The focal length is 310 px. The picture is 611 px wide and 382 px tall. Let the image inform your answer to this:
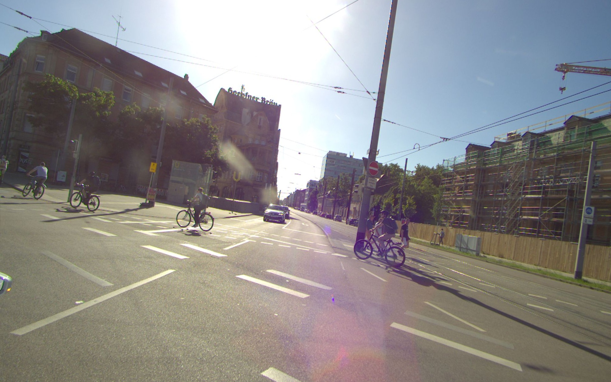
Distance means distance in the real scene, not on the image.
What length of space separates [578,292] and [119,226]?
57.9 ft

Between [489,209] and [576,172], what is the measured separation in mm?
11749

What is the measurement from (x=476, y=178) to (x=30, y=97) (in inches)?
2092

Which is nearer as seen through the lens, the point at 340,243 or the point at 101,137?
the point at 340,243

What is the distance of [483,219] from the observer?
4064 centimetres

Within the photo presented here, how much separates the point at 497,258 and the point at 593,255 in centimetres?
720

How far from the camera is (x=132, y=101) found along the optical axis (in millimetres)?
45057

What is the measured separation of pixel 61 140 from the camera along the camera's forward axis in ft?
111

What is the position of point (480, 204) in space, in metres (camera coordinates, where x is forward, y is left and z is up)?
(41.29, -22.81, -0.67)

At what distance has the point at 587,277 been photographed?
65.7 feet

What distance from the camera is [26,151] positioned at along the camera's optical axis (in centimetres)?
3718

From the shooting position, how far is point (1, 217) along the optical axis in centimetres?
924

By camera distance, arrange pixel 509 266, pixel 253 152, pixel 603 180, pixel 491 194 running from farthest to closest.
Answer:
pixel 253 152, pixel 491 194, pixel 603 180, pixel 509 266

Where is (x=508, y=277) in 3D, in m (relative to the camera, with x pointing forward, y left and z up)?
(14.02, -9.00, -3.34)

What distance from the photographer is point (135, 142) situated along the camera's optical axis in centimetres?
3767

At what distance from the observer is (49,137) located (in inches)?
1500

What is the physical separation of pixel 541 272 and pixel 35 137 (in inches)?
2005

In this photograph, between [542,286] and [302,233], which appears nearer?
[542,286]

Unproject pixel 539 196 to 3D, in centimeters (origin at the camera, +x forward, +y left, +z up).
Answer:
(2971, -2197, 23)

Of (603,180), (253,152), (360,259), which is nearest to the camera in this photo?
(360,259)

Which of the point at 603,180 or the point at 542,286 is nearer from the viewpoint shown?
the point at 542,286

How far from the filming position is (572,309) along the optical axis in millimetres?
8644

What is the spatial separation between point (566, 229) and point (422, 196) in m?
26.4
